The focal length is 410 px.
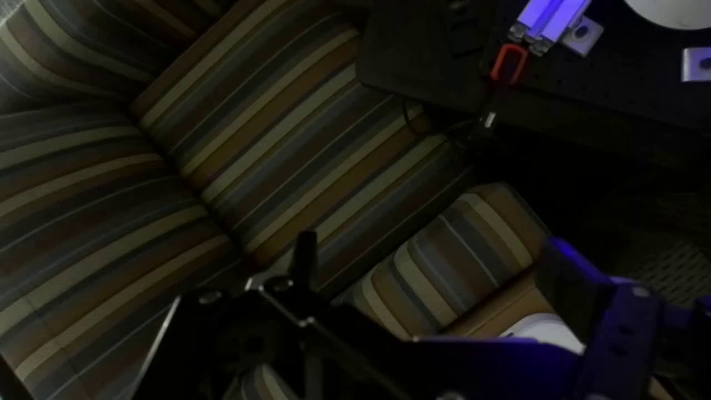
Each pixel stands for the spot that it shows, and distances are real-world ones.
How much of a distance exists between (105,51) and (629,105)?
2.668ft

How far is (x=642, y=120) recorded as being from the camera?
0.45 metres

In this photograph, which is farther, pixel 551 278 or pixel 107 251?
pixel 107 251

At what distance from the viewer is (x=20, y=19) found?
24.69 inches

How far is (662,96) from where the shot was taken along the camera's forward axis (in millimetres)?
437

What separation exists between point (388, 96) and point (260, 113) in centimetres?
25.8

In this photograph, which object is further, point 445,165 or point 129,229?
point 445,165

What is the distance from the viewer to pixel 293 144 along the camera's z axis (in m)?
0.81

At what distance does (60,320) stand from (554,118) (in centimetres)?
69.5

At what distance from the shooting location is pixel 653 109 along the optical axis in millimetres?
439

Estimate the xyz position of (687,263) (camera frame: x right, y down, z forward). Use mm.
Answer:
(447, 82, 550)

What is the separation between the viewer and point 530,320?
53.3cm

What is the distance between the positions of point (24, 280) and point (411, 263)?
1.801 ft

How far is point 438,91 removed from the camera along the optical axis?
480mm

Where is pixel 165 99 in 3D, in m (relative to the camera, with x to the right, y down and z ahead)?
(-0.399, -0.215, 0.855)

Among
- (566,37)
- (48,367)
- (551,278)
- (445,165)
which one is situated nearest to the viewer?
(551,278)

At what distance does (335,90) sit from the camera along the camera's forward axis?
0.80m

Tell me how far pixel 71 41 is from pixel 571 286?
0.81 m

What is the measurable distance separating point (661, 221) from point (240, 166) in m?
0.74

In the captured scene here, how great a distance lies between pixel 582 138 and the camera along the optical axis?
459mm

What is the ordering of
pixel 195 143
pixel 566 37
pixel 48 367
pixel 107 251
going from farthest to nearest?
pixel 195 143, pixel 107 251, pixel 48 367, pixel 566 37

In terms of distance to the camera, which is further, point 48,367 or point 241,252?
point 241,252

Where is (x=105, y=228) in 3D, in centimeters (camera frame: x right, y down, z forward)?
(-39.8, 4.2, 64.9)
